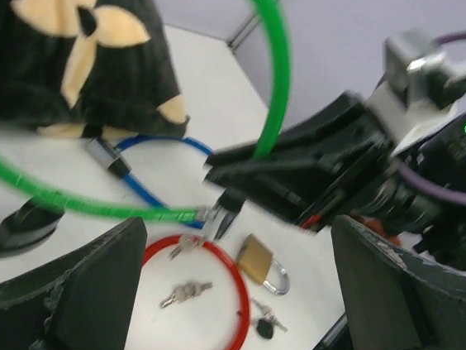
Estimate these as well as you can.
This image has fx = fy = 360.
Input: So is the silver key seen at (190, 242) left of the fingers, or right of them?
[1] left
[2] right
Output: [1]
Input: How far must I translate sideways so my jaws align with the small metal key seen at (190, 290)?
[1] 6.4 centimetres left
[2] 6.4 centimetres right
Output: [1]
Input: how far is the small metal key seen at (190, 290) in front of gripper along the direction its pointing
[1] 15.0 centimetres
[2] 9.5 centimetres
[3] 23.7 centimetres
[4] 37.4 centimetres
Output: [2]
